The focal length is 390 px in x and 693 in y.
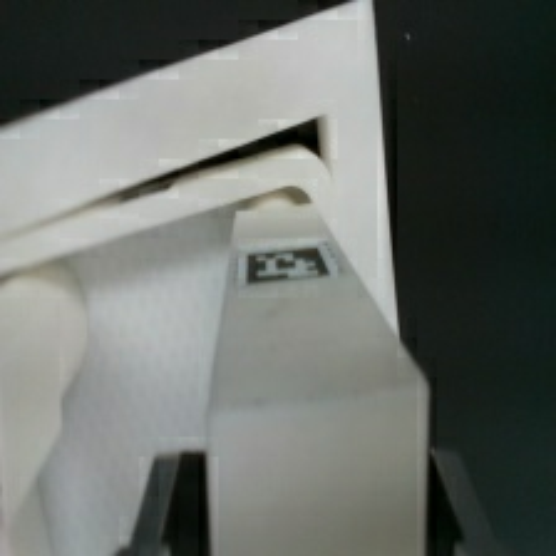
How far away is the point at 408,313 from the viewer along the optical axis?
0.624 ft

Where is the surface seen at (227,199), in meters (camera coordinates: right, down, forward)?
(-0.021, -0.016, 0.150)

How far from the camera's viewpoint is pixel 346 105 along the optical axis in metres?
0.148

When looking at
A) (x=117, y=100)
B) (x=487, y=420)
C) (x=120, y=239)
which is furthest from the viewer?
(x=487, y=420)

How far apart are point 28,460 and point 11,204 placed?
0.175 ft

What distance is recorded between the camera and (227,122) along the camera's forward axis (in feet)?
0.481

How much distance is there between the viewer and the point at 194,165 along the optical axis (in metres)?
0.151

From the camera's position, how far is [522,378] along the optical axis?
0.654ft

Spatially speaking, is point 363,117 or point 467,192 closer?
point 363,117

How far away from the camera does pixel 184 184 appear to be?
148mm

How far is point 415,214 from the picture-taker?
184 millimetres

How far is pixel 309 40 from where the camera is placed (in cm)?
14.5

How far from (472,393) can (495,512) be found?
0.042 meters

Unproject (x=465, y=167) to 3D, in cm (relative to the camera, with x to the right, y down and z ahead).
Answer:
(8.5, -2.8, 18.3)

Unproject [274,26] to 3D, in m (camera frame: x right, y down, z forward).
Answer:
(-0.003, -0.060, 0.169)

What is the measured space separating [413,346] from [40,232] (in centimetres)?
16.4

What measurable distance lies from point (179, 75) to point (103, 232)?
0.044 meters

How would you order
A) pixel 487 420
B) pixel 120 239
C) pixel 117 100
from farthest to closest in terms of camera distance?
1. pixel 487 420
2. pixel 120 239
3. pixel 117 100

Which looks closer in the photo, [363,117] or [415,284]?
[363,117]

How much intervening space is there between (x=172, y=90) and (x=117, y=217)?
34 mm

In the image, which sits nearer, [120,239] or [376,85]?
[376,85]

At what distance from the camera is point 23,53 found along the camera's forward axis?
163mm
